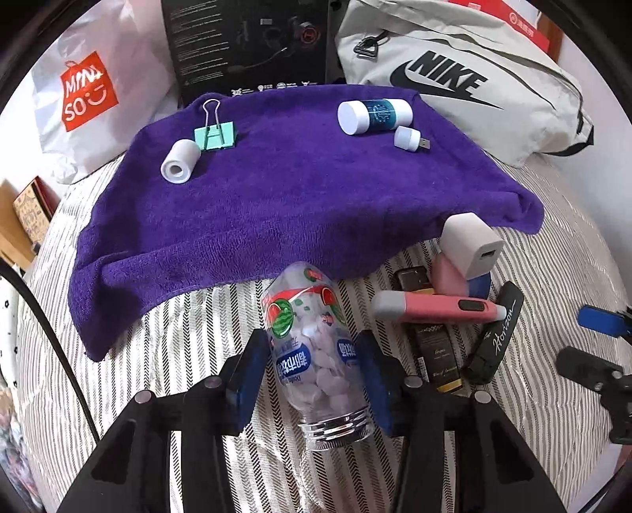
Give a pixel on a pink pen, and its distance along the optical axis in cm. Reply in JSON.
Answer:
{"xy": [439, 310], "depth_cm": 10.7}

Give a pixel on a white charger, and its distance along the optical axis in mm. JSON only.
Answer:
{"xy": [472, 245], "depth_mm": 105}

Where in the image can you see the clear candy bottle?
(316,355)

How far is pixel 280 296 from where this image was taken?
105 mm

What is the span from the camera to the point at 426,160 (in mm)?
197

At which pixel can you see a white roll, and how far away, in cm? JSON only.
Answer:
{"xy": [180, 161], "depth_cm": 16.2}

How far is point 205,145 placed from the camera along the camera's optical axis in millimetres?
198

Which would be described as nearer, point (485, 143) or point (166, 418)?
point (166, 418)

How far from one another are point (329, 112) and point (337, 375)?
26.7 cm

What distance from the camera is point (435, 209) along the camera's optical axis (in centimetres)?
12.3

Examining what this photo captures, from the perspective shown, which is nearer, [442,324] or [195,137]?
[442,324]

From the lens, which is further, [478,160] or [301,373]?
[478,160]

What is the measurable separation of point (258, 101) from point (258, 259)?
207mm

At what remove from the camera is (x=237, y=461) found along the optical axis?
93mm

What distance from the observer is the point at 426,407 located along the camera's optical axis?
6.1 centimetres

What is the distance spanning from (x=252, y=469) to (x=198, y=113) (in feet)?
1.021

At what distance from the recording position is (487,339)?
113mm

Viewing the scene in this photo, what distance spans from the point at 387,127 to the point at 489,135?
149 mm

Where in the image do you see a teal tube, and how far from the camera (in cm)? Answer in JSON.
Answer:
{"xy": [375, 115], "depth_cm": 19.1}

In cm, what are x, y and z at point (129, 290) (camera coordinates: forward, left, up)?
(11.4, 10.9, -1.0)

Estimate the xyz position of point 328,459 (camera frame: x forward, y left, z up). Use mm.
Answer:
(95, -8, -93)

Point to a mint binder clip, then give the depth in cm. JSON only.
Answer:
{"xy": [215, 131], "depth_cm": 19.3}

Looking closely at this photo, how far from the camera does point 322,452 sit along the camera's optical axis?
0.097 meters
